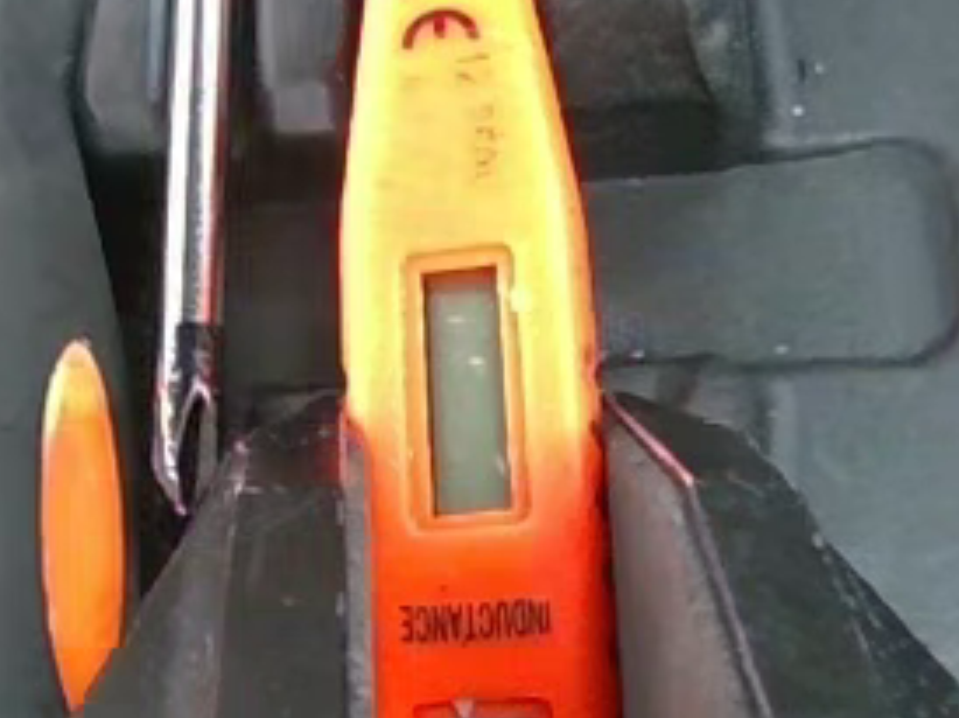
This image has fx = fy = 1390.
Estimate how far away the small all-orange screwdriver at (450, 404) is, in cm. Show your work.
Real size ~ 1.7 cm
Opposite edges: (343, 410), (601, 398)
Size in the image = sqrt((601 - 343)**2 + (410 - 398)**2) = 258 px
Depth = focal length * real size / size in the image = 1390 * 1.7 / 258 = 9.2 cm
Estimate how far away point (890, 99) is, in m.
0.11
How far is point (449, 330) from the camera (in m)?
0.09
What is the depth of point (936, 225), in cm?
11.2
